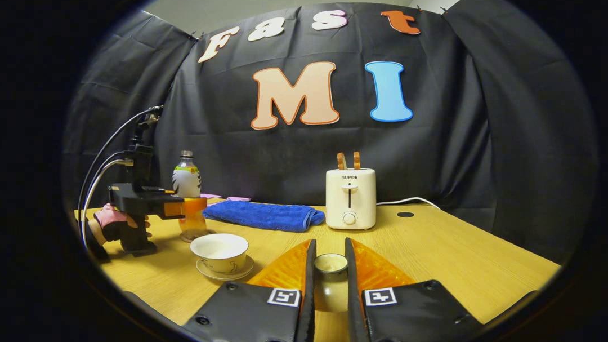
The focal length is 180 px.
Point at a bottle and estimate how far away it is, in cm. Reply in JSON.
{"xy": [187, 176], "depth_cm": 28.5}
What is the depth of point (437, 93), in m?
0.635
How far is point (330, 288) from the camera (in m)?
0.087
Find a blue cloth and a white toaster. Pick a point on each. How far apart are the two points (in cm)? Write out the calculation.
Blue cloth: at (289, 218), depth ≈ 46.5 cm
White toaster: at (349, 182), depth ≈ 42.7 cm
Offset in the image plane ≈ 20.0 cm
Depth offset = 46.5 − 42.7 = 3.8 cm
Distance = √(offset in the image plane² + depth offset²) = √(20.0² + 3.8²) = 20.4 cm
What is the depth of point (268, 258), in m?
0.281
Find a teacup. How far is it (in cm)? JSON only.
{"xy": [219, 249], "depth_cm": 20.5}
